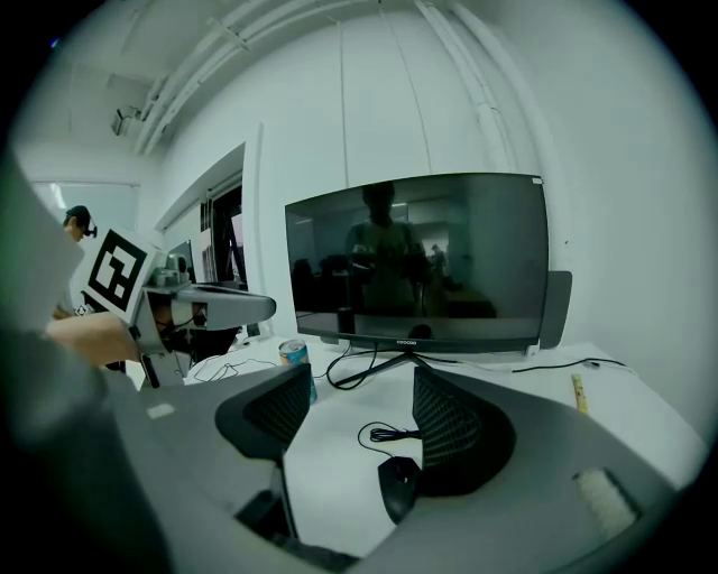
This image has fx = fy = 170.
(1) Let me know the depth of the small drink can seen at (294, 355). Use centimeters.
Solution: I'd say 28.8 centimeters.
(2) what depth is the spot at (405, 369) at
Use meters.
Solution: The camera is 0.418 meters from the spot at (405, 369).
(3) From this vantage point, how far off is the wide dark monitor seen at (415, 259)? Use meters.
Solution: It's roughly 0.329 meters from the lens.
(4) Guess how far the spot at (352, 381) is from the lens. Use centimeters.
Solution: 38.6 centimeters, roughly.
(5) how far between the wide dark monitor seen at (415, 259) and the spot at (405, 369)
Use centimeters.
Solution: Estimated: 29.2 centimeters.
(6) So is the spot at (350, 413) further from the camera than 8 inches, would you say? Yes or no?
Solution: yes
